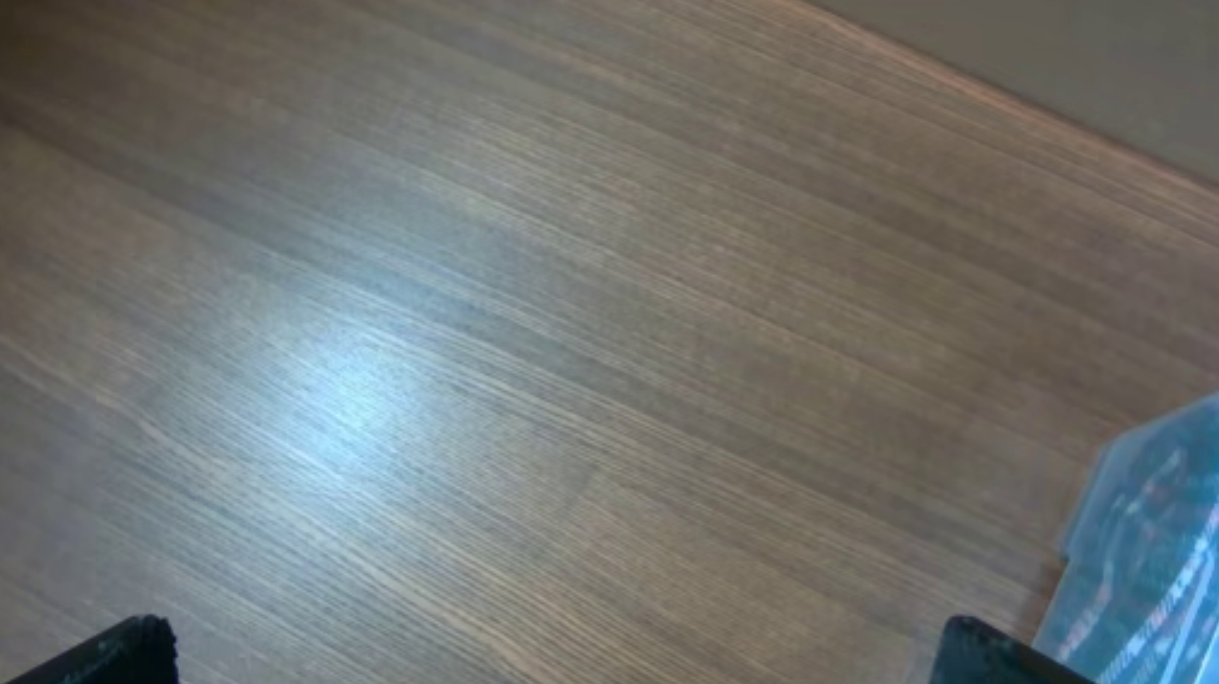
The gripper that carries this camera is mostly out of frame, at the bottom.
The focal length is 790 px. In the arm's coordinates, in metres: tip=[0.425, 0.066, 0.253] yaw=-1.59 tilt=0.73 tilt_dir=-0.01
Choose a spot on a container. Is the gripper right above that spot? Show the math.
Container: at (1198, 519)
Where the gripper would land: (565, 616)
Error right in the picture ≈ 0.220 m
Error up in the picture ≈ 0.034 m
Picture right, in the arm's axes = (cos(yaw), sin(yaw)) = (cos(-1.59), sin(-1.59)) = (-0.019, -1.000)
Picture up, in the arm's axes = (-sin(yaw), cos(yaw)) = (1.000, -0.019)
Move = error right × picture right + error up × picture up = 0.220 × (-0.019, -1.000) + 0.034 × (1.000, -0.019) = (0.030, -0.221) m
Target = tip + move = (0.425, 0.066) + (0.030, -0.221) = (0.455, -0.155) m
Length of the move = √(0.030² + (-0.221)²) = 0.223 m
Lined up (within 0.02 m)? 0.223 ≥ 0.02, so no
